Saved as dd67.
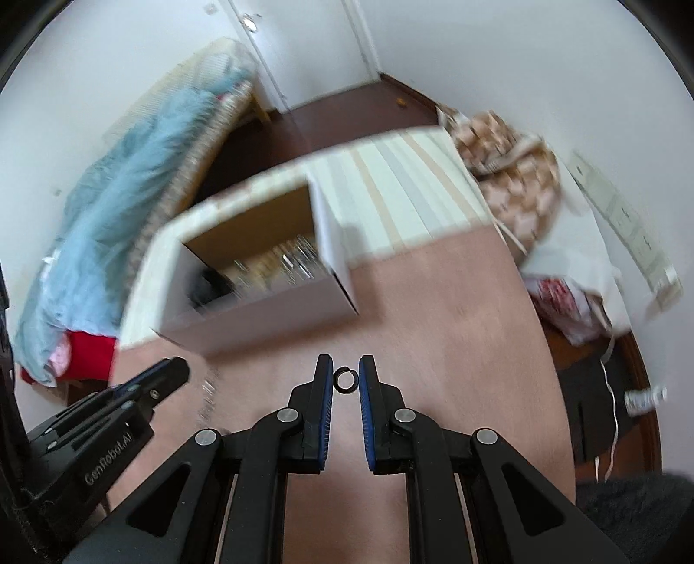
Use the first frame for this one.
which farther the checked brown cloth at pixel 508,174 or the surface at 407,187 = checked brown cloth at pixel 508,174
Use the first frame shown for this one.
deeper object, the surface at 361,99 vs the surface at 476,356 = surface at 361,99
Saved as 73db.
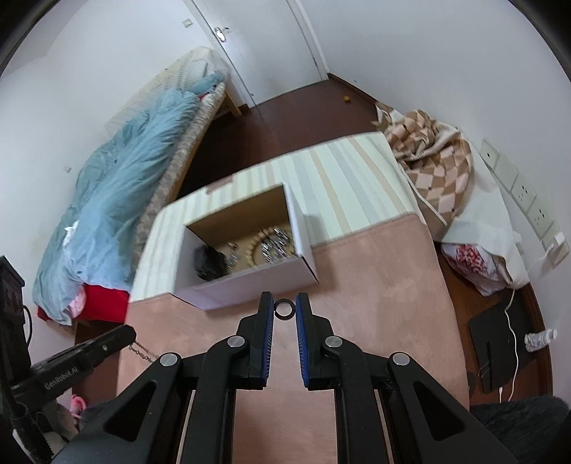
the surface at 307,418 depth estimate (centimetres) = 18
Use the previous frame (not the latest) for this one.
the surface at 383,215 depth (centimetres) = 28
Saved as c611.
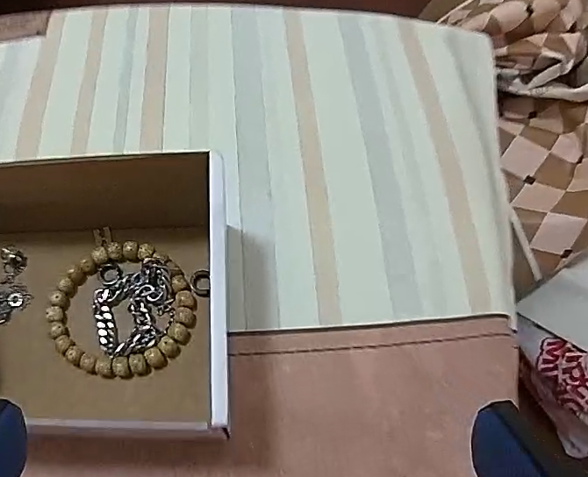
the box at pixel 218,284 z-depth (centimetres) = 21
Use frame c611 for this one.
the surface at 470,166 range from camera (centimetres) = 33
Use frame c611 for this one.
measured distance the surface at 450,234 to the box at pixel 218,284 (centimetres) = 16
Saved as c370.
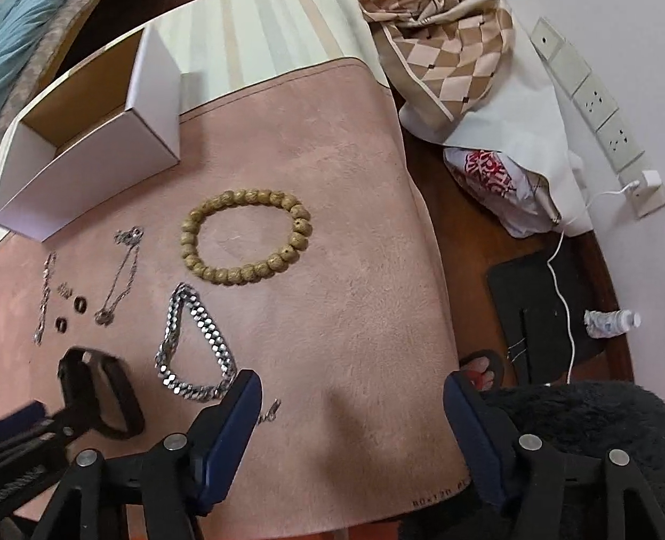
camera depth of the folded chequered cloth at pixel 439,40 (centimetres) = 54
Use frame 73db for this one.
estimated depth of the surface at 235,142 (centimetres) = 166
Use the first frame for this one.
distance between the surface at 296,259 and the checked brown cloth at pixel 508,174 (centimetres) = 63
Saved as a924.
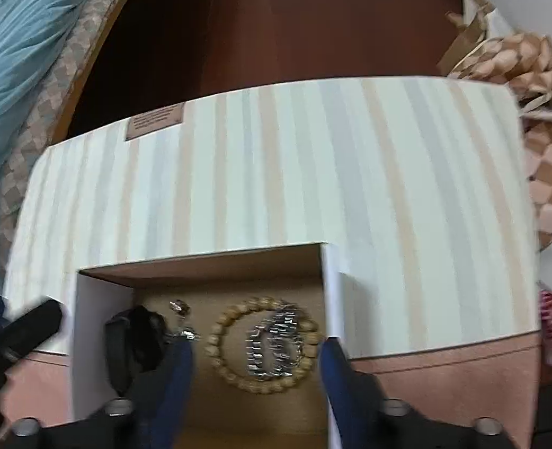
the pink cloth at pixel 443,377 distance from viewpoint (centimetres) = 18
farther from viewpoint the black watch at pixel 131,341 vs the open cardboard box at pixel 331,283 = black watch
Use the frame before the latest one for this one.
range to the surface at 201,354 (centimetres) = 19
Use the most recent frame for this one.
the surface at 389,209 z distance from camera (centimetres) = 23
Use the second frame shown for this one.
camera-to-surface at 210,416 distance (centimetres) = 4
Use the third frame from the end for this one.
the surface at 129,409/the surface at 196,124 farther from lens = surface at 196,124
